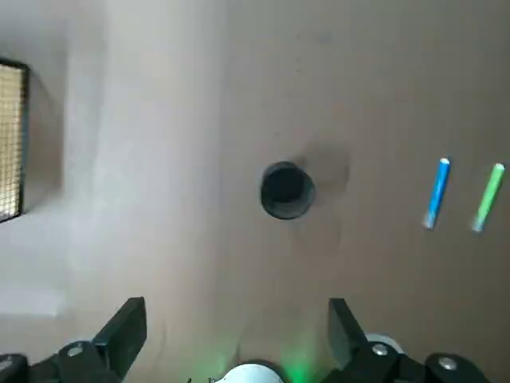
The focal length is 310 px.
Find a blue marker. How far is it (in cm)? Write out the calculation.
Position in the image: (435, 193)
Opposite edges: (428, 228), (446, 158)
Apparent span = √((446 − 428)² + (228 − 158)²) = 72 px
Actual span ≈ 14.0 cm
Distance = focal length × actual span ÷ apparent span = 310 × 14.0 ÷ 72 = 60.3 cm
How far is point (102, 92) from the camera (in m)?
0.58
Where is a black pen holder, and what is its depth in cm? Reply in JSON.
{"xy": [286, 189], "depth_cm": 59.0}
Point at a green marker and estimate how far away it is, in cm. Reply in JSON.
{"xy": [487, 198], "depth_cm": 58.8}
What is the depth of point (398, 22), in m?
0.53
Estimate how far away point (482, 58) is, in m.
0.54
